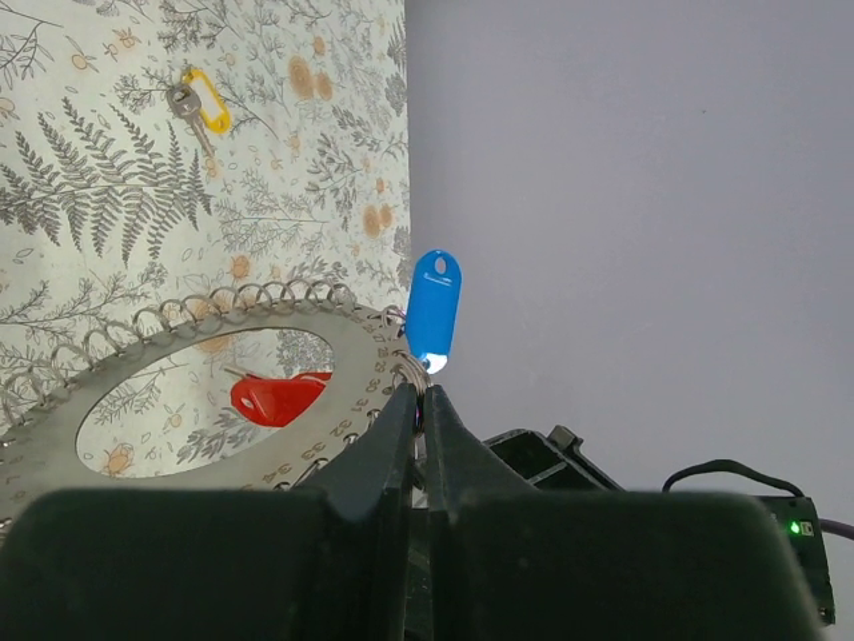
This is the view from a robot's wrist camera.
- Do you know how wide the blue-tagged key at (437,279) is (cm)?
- Somewhere near 1.8 centimetres.
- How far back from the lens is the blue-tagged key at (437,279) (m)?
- Somewhere near 0.188 metres.
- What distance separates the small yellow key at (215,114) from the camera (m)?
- Roughly 0.401 metres from the viewpoint.
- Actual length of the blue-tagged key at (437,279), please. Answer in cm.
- around 4.1 centimetres
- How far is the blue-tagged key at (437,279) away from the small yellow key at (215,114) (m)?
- Straight line: 0.311 metres.
